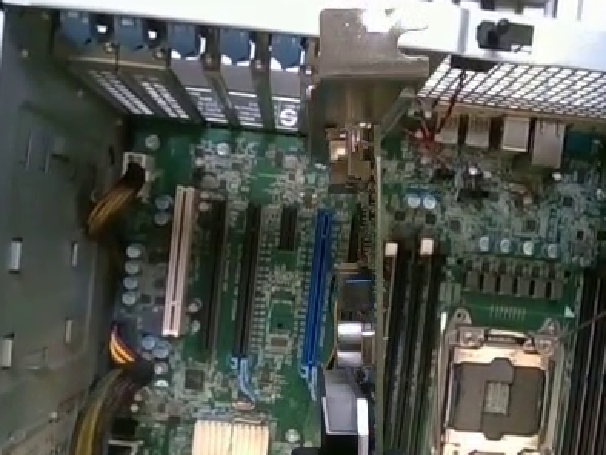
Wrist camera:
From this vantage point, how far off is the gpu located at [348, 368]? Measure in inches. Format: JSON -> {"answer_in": 6.5}
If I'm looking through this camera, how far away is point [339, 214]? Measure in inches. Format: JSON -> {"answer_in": 14.2}
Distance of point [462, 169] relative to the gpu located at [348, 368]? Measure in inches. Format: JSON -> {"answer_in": 8.8}
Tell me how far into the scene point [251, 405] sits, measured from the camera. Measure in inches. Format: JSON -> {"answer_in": 14.0}
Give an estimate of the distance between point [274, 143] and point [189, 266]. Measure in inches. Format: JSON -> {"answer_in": 3.4}
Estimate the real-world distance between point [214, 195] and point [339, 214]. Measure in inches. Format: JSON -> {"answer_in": 2.9}
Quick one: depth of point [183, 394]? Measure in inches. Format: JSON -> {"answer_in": 13.9}
